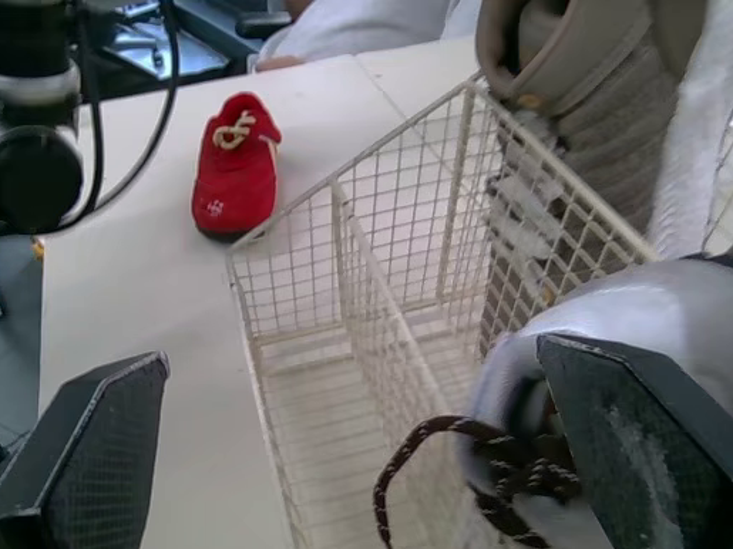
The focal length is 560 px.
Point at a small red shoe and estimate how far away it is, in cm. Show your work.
Position in the image: (234, 199)
Endpoints: (198, 163), (275, 170)
Size in the image = sqrt((275 - 198)^2 + (170 - 163)^2) = 77 px
True size ≈ 7.0 cm
Distance = focal length * true size / size in the image = 560 * 7.0 / 77 = 50.9 cm
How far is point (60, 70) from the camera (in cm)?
31.5
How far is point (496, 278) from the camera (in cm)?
29.6
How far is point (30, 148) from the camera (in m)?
0.32
